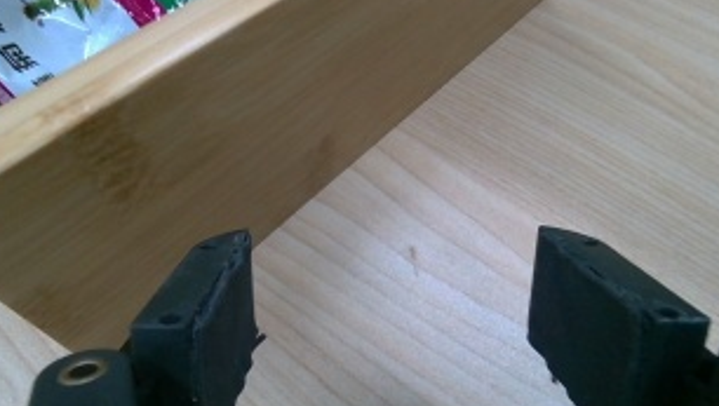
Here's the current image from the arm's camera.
**I need to know if point (485,210) is closer than 0.3m to the camera.**
Yep

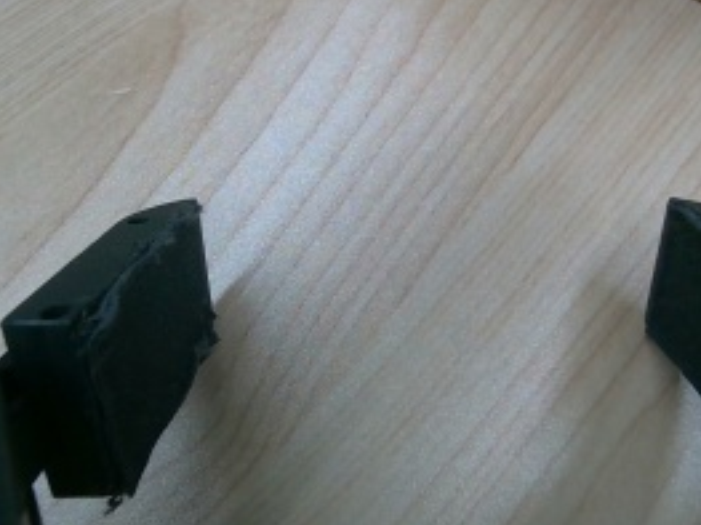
**I need to know if point (243,438) is closer than 0.2m to the camera.**
Yep

